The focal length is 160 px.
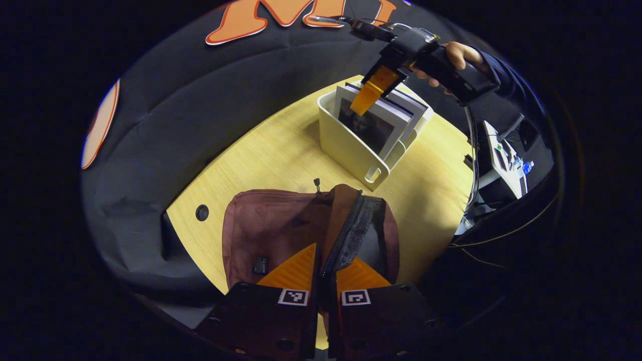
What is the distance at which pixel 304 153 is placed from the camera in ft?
1.515

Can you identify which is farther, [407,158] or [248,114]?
[407,158]

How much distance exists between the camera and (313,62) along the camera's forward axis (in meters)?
0.358

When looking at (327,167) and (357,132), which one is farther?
(327,167)

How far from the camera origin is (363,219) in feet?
0.415

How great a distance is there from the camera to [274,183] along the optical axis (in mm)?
422

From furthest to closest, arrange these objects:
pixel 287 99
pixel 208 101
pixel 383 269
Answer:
pixel 287 99, pixel 383 269, pixel 208 101

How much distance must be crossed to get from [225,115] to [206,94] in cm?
10.3

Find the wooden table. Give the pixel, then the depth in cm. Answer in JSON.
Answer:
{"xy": [261, 156], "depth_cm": 45.7}

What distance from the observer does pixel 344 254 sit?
4.20 inches

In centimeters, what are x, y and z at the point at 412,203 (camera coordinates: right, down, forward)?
(26.5, 6.6, 40.3)

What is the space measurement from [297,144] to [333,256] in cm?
42.6

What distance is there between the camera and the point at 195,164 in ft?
1.209

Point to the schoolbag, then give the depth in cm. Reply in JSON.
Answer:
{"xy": [266, 230], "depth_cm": 29.4}

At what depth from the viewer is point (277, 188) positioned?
415 millimetres

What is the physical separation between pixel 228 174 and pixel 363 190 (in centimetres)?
39.6

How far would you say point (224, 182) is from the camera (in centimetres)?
41.9

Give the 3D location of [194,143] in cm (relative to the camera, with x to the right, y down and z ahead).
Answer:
(-32.1, -11.6, 30.8)

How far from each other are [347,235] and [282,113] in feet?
1.840
